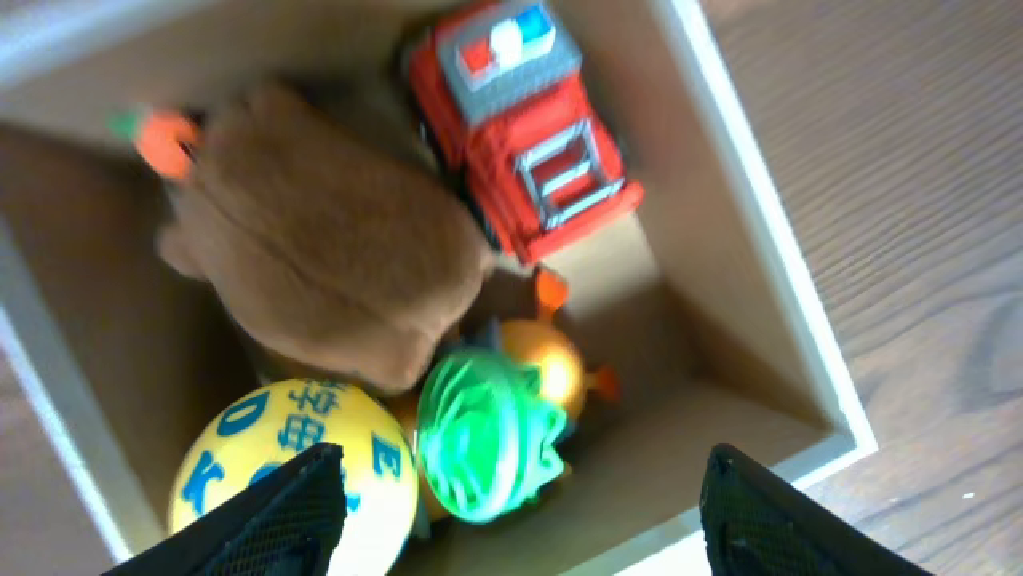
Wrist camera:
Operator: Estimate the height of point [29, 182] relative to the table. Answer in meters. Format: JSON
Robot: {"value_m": 0.078}
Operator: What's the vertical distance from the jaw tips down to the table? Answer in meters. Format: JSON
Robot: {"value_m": 0.140}
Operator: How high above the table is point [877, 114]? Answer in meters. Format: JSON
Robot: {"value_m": 0.000}
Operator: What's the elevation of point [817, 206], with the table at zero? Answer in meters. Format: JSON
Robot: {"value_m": 0.000}
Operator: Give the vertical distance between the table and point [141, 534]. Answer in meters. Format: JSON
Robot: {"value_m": 0.094}
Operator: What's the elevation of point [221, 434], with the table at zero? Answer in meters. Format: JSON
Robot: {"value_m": 0.094}
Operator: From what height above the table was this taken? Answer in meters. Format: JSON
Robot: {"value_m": 0.233}
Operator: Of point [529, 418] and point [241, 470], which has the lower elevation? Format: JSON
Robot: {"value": "point [529, 418]"}
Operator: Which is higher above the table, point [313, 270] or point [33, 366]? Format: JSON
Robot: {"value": "point [33, 366]"}
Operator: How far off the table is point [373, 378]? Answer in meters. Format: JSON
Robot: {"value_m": 0.068}
